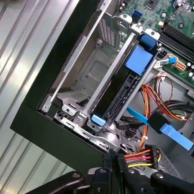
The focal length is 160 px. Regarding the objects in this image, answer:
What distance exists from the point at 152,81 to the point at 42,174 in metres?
0.327

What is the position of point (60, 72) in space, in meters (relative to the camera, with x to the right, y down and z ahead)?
(-0.040, -0.026, 0.177)

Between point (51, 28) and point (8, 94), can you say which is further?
point (8, 94)

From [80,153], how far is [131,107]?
0.187 metres

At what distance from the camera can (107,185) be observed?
0.086 metres

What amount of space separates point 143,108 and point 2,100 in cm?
31.6

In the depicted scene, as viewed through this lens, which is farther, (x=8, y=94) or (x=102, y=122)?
(x=8, y=94)

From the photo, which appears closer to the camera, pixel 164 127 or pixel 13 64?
pixel 164 127

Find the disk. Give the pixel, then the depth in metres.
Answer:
[129, 86], 0.185 metres

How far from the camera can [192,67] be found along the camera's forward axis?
294 mm

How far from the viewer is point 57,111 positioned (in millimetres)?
182

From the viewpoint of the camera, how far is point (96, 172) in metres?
0.107

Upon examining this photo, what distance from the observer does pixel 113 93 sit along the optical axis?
189 millimetres

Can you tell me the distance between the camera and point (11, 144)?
378 millimetres

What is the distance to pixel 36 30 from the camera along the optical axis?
0.349m

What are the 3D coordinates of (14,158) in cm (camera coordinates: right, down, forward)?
(-19.4, 14.5, 37.9)

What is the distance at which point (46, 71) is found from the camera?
17.4 cm

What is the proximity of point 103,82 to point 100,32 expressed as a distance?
12.4 centimetres
